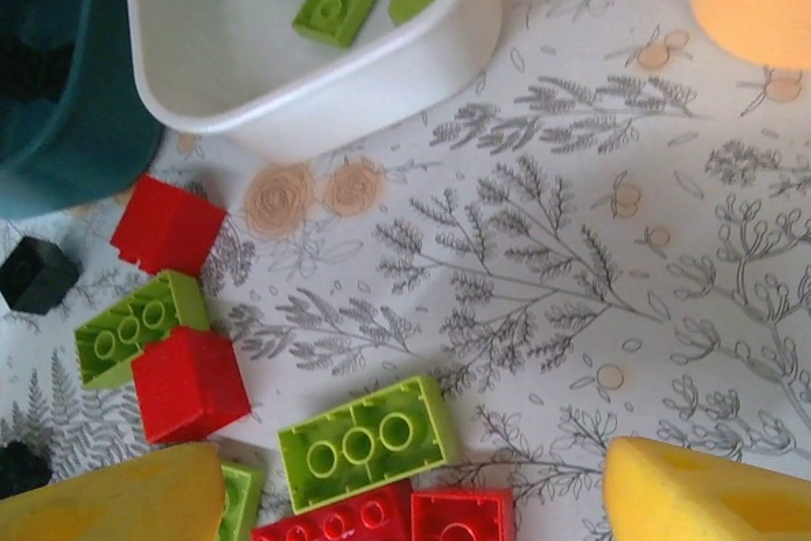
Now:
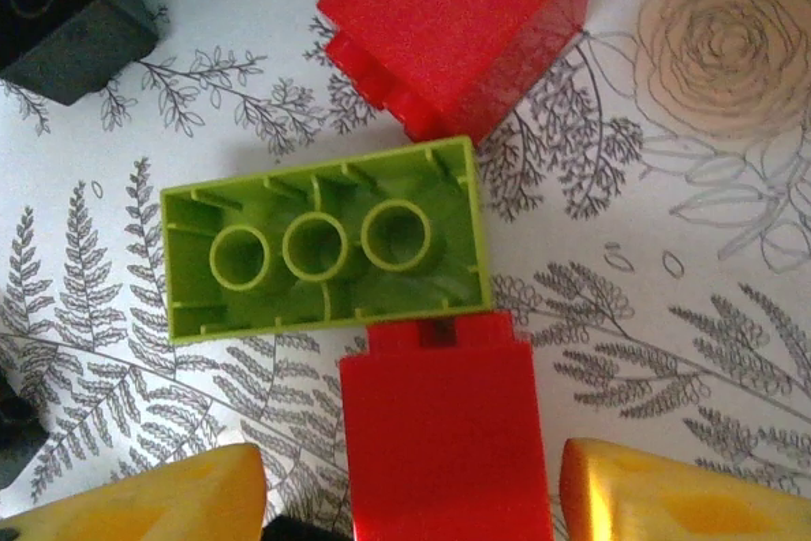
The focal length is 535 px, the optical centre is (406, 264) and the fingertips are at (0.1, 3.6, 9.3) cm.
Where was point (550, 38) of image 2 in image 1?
[216, 221]
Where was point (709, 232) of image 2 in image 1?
[281, 273]
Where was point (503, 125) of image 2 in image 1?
[206, 259]
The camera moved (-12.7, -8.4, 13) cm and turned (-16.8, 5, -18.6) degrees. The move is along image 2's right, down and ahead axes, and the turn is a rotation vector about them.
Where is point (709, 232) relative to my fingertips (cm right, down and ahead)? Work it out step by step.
In image 1: (281, 273)
Lens distortion: small
Corrected for the turn = (281, 273) rotated by (16.8, -5, 18.6) degrees = (254, 61)
Disparity in x = 254 - 709 = -455 px
Pixels from centre = 254 - 406 = -152 px
Depth = (focal length * move right - pixels from centre * move ahead) / disparity = (535 * (-12.7) - (-152) * 13) / (-455) = (-6794.5 - (-1976)) / (-455) = -4818.5 / (-455) = 10.6 cm
Right of the camera = (x - centre x) * depth / focal length = (709 - 406) * 10.6 / 535 = 6.0 cm
Down from the camera = (y - centre y) * depth / focal length = (232 - 264) * 10.6 / 535 = -0.6 cm
Offset = (right, down, depth) - fingertips = (6.0, -0.6, 10.6) - (0.1, 3.6, 9.3) = (5.9, -4.2, 1.3) cm
Between the fingers? no
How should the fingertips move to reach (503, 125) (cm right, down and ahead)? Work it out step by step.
In image 1: (206, 259)
Lens distortion: small
Corrected for the turn = (206, 259) rotated by (16.8, -5, 18.6) degrees = (176, 16)
Disparity in x = 176 - 503 = -327 px
Pixels from centre = 176 - 406 = -230 px
Depth = (focal length * move right - pixels from centre * move ahead) / disparity = (535 * (-12.7) - (-230) * 13) / (-327) = (-6794.5 - (-2990)) / (-327) = -3804.5 / (-327) = 11.6 cm
Right of the camera = (x - centre x) * depth / focal length = (503 - 406) * 11.6 / 535 = 2.1 cm
Down from the camera = (y - centre y) * depth / focal length = (125 - 264) * 11.6 / 535 = -3.0 cm
Offset = (right, down, depth) - fingertips = (2.1, -3.0, 11.6) - (0.1, 3.6, 9.3) = (2.0, -6.6, 2.3) cm
Between the fingers? no
